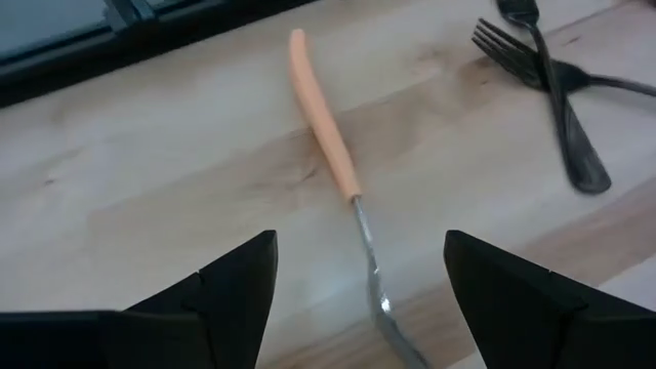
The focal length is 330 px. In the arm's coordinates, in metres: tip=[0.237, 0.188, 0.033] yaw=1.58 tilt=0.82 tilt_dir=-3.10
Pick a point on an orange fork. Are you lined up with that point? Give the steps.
Orange fork: pixel (336, 150)
Spot straight below the gripper: (358, 273)
Offset right in the image ≈ -0.008 m
Offset up in the image ≈ 0.059 m
Image right, in the arm's axes = (cos(yaw), sin(yaw)) = (cos(1.58), sin(1.58)) = (-0.009, 1.000)
Image up, in the arm's axes = (-sin(yaw), cos(yaw)) = (-1.000, -0.009)
Move = offset right × image right + offset up × image up = -0.008 × (-0.009, 1.000) + 0.059 × (-1.000, -0.009) = (-0.059, -0.009) m
Goal = tip + move = (0.237, 0.188) + (-0.059, -0.009) = (0.178, 0.179) m
Length of the move = √((-0.059)² + (-0.009)²) = 0.060 m
Lined up (within 0.02 m)? 0.060 ≥ 0.02, so no
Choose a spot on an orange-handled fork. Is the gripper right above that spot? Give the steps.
Orange-handled fork: pixel (327, 129)
Spot straight below the gripper: (358, 273)
Offset right in the image ≈ -0.013 m
Offset up in the image ≈ 0.070 m
Image right, in the arm's axes = (cos(yaw), sin(yaw)) = (cos(1.58), sin(1.58)) = (-0.009, 1.000)
Image up, in the arm's axes = (-sin(yaw), cos(yaw)) = (-1.000, -0.009)
Move = offset right × image right + offset up × image up = -0.013 × (-0.009, 1.000) + 0.070 × (-1.000, -0.009) = (-0.070, -0.014) m
Goal = tip + move = (0.237, 0.188) + (-0.070, -0.014) = (0.167, 0.174) m
Length of the move = √((-0.070)² + (-0.014)²) = 0.071 m
Lined up (within 0.02 m)? 0.071 ≥ 0.02, so no
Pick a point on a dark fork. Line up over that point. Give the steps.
Dark fork: pixel (559, 103)
Spot straight below the gripper: (358, 273)
Offset right in the image ≈ 0.113 m
Offset up in the image ≈ 0.090 m
Image right, in the arm's axes = (cos(yaw), sin(yaw)) = (cos(1.58), sin(1.58)) = (-0.009, 1.000)
Image up, in the arm's axes = (-sin(yaw), cos(yaw)) = (-1.000, -0.009)
Move = offset right × image right + offset up × image up = 0.113 × (-0.009, 1.000) + 0.090 × (-1.000, -0.009) = (-0.091, 0.112) m
Goal = tip + move = (0.237, 0.188) + (-0.091, 0.112) = (0.146, 0.300) m
Length of the move = √((-0.091)² + 0.112²) = 0.144 m
Lined up to begin with (within 0.02 m)? 0.144 ≥ 0.02, so no
